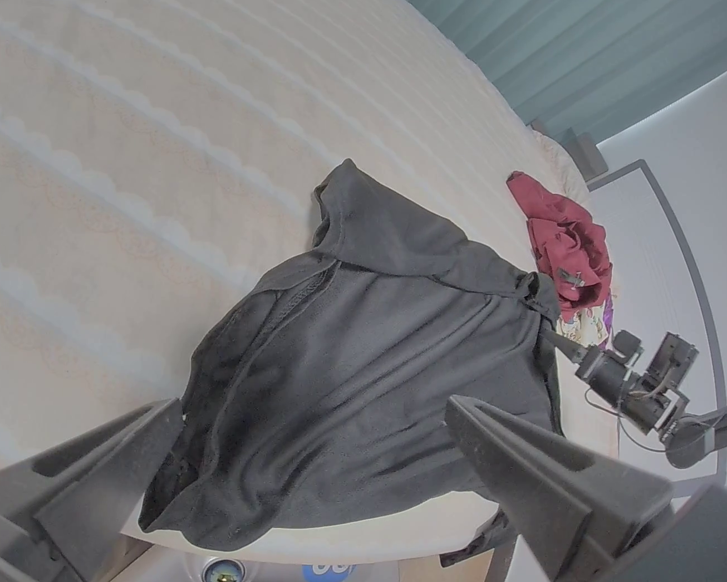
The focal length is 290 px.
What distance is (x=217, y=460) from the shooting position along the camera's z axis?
130mm

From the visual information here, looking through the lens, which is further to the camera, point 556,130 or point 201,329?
point 556,130

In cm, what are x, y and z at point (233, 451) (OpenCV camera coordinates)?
(-6.7, 9.0, 13.7)

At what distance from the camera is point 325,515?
0.536ft

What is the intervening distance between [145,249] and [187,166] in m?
0.069

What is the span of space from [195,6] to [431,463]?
1.713ft

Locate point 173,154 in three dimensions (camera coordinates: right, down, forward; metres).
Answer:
(-0.130, -0.094, 0.158)

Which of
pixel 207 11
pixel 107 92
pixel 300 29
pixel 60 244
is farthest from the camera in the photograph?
pixel 300 29

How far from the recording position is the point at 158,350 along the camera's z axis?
0.131 metres

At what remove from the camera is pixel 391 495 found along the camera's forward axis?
199 millimetres

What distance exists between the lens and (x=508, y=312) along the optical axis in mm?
391

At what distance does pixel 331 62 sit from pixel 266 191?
10.00 inches

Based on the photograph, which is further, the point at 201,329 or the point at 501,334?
the point at 501,334

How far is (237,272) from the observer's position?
173 mm

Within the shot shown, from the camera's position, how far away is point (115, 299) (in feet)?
0.395

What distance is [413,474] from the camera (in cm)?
21.7

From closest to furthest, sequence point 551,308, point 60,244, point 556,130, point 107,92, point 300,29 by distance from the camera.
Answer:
1. point 60,244
2. point 107,92
3. point 300,29
4. point 551,308
5. point 556,130

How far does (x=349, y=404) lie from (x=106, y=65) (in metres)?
0.324

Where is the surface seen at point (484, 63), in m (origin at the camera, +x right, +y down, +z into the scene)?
(0.667, -1.125, 1.179)

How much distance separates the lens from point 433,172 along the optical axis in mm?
377

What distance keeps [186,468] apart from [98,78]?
27.6 centimetres

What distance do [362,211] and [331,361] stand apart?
12.2cm

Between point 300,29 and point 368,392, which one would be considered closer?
point 368,392
